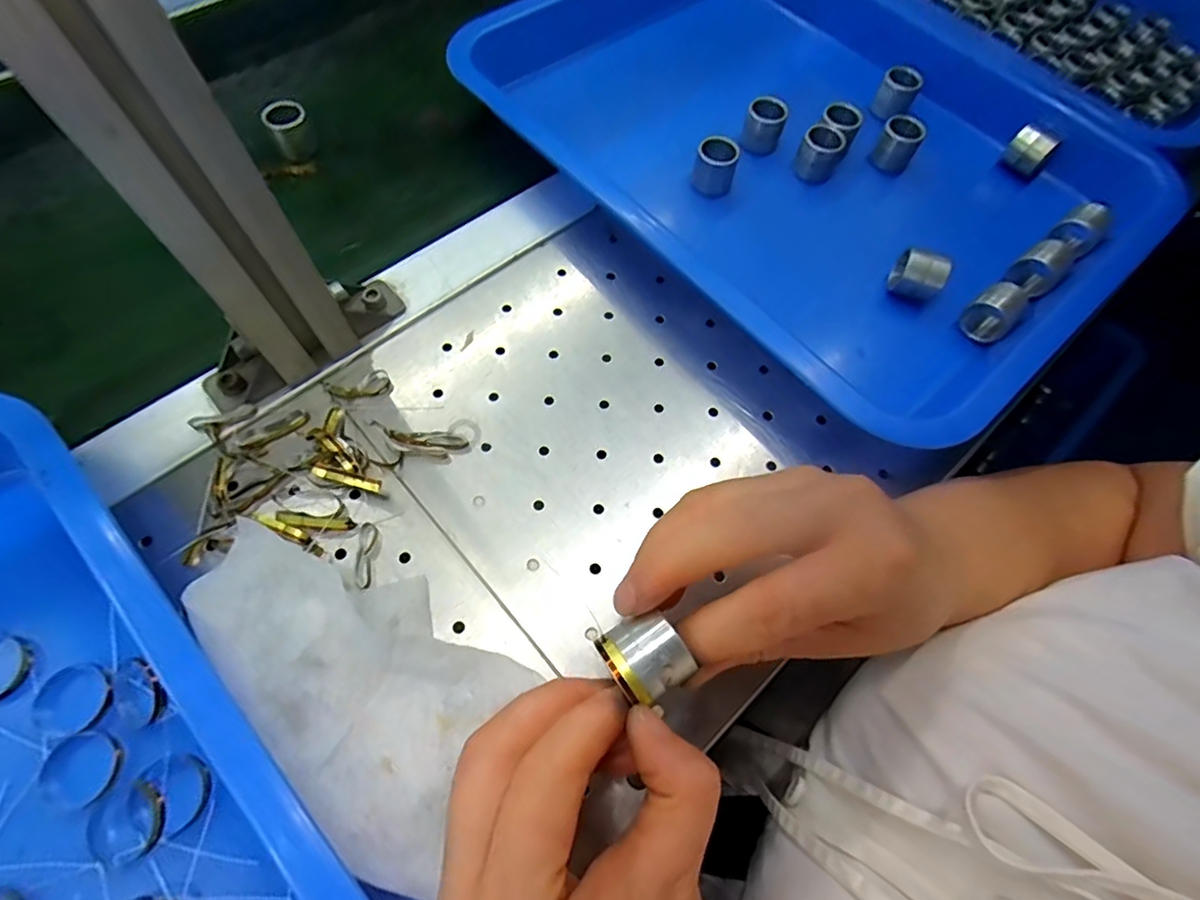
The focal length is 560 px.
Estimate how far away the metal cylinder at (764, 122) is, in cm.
36.4
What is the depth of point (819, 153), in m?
0.345
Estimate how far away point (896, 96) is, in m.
0.379
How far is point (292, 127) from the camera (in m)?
0.341
